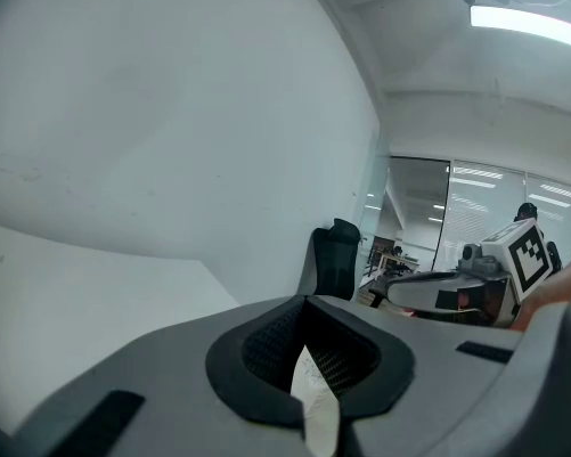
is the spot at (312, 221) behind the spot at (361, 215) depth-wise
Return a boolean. false
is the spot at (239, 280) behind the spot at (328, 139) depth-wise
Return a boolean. false
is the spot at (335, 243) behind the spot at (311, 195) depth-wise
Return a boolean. true
